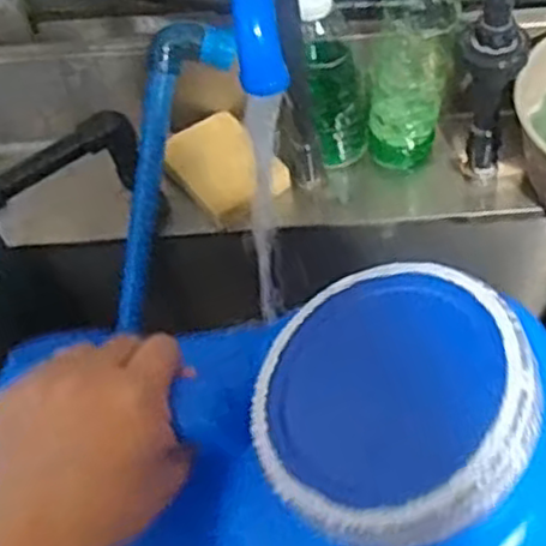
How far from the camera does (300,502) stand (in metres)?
0.331

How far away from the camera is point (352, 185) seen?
793 millimetres

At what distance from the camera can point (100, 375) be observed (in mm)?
374

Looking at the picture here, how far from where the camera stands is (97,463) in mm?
363

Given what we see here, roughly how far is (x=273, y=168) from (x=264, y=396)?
1.345 ft

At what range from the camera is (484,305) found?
1.119ft

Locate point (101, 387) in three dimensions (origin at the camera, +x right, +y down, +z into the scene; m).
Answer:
(-0.070, 0.047, 0.367)

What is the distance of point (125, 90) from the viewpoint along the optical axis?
2.488ft

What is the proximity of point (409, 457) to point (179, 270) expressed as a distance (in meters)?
0.496

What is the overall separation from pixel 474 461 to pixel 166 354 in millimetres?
152

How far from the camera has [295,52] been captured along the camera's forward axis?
61.3 cm

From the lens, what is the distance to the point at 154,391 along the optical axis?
0.376m

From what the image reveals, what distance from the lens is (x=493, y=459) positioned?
1.007 feet

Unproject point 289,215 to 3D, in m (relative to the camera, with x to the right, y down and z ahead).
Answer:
(0.017, -0.052, 0.760)

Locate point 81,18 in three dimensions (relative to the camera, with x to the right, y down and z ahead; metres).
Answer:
(-0.193, -0.261, 0.882)
